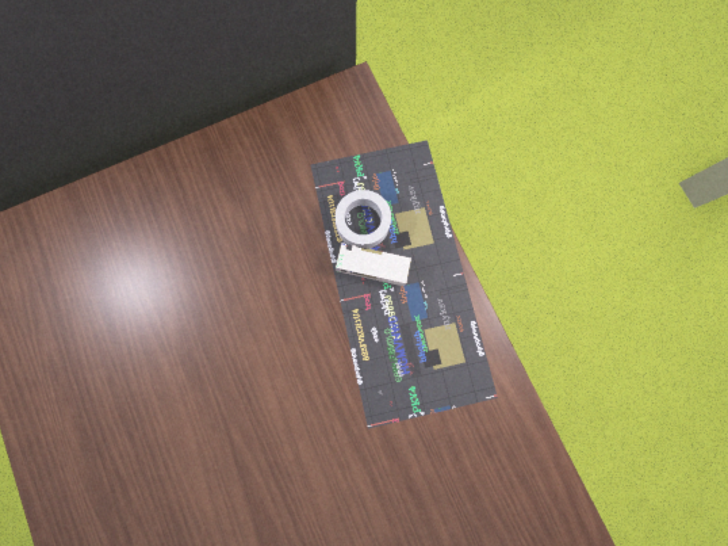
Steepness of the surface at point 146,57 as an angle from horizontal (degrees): 90
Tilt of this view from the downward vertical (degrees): 9
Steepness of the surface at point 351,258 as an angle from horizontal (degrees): 0
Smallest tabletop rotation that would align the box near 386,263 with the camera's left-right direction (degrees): 13
